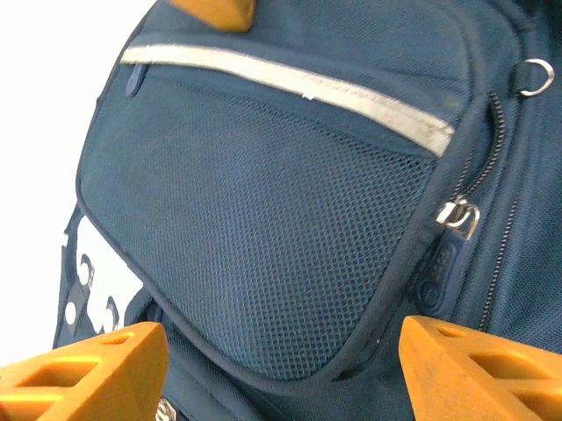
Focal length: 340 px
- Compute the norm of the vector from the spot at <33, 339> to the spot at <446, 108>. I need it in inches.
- Roughly 23.6 inches
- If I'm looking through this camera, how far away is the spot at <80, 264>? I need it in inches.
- Roughly 10.2 inches
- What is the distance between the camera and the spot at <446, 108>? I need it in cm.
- Roughly 10.8 centimeters
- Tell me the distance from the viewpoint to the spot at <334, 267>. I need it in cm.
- Roughly 11.5 centimeters
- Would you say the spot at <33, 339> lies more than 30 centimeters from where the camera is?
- Yep
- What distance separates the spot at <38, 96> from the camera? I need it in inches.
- Roughly 20.4 inches
